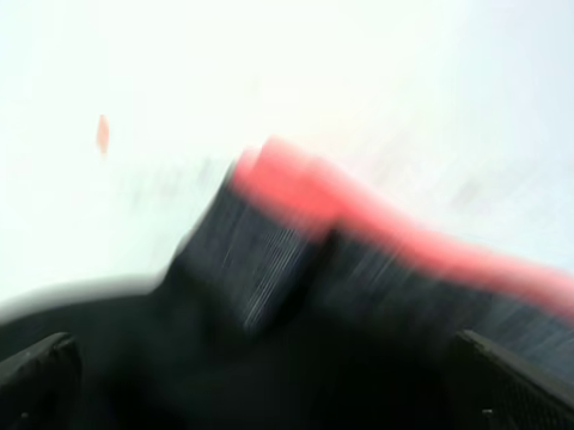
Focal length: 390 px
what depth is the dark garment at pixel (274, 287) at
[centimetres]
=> about 14.1 centimetres
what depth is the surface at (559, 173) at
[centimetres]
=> about 16.4 centimetres
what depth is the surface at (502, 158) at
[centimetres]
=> about 16.6 centimetres
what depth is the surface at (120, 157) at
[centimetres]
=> about 21.3 centimetres
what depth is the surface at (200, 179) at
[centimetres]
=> about 20.8 centimetres
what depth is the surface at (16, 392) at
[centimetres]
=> about 6.9 centimetres
